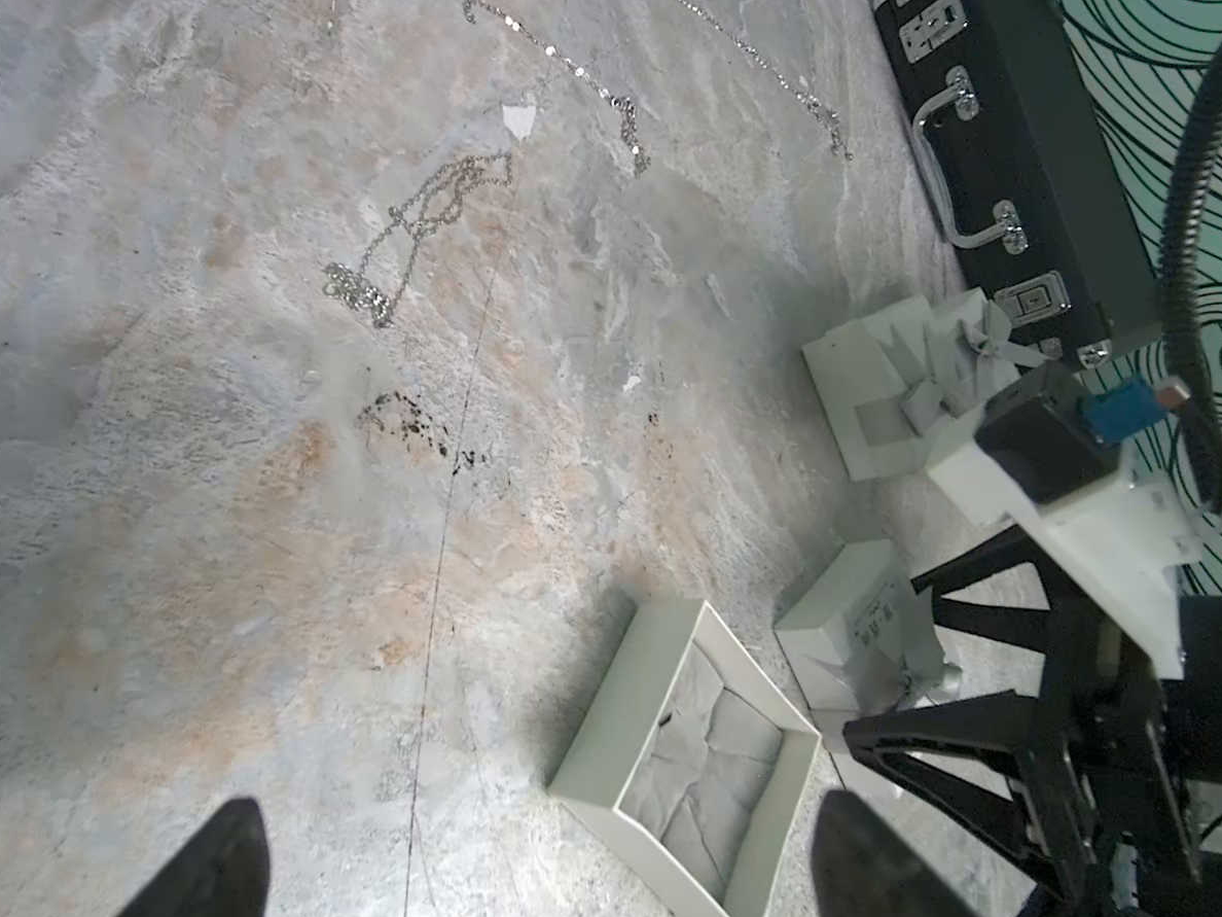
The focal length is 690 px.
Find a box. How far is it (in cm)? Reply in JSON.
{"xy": [672, 623], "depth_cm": 24.5}
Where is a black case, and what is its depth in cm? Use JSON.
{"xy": [960, 13], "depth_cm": 47.0}
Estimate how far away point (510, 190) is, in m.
0.273
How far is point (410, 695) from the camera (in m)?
0.205
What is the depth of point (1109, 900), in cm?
37.4
